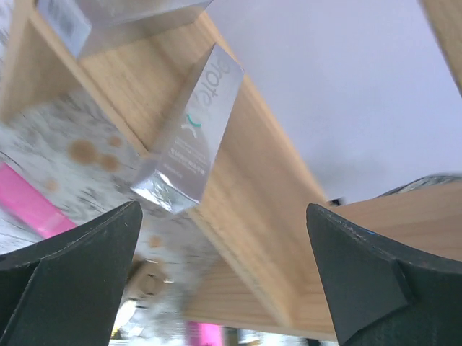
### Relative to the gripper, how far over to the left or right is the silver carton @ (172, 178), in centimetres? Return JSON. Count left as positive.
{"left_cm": 4}

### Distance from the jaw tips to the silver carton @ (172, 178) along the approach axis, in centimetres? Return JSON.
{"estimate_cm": 5}

